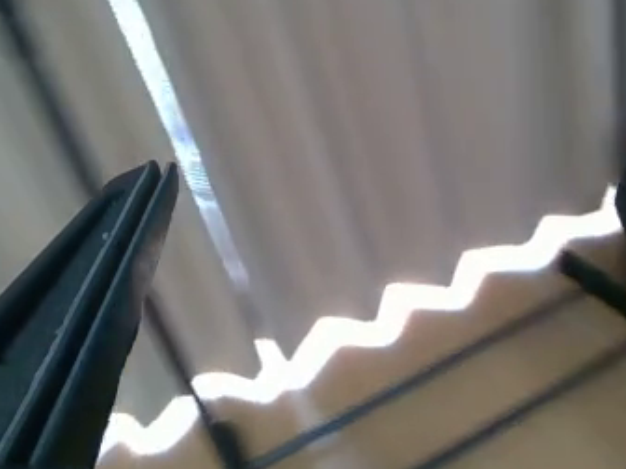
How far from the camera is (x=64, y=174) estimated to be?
0.950m

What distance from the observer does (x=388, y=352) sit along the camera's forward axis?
1.189 m

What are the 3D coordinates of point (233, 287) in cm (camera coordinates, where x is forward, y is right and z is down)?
(113.4, -14.4, 9.6)

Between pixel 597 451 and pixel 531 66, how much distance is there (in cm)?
67.0

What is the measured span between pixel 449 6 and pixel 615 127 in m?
0.483

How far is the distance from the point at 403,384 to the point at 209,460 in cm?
36.4

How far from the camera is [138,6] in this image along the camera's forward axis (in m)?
0.875

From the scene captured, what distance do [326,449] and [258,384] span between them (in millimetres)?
224

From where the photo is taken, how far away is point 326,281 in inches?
47.15

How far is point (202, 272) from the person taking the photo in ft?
3.625

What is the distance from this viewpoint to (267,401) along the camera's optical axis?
1.177 meters

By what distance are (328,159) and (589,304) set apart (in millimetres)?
574

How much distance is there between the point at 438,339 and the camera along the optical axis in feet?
3.874

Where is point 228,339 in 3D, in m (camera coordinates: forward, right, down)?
(1.184, -0.160, 0.199)

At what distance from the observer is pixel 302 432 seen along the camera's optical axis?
42.93 inches

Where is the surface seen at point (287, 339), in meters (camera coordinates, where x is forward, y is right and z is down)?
(1.224, -0.049, 0.207)

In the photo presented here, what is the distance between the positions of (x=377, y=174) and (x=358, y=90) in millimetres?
165

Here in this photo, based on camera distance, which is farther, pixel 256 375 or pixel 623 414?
pixel 256 375

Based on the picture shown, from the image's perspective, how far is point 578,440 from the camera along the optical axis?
929 millimetres
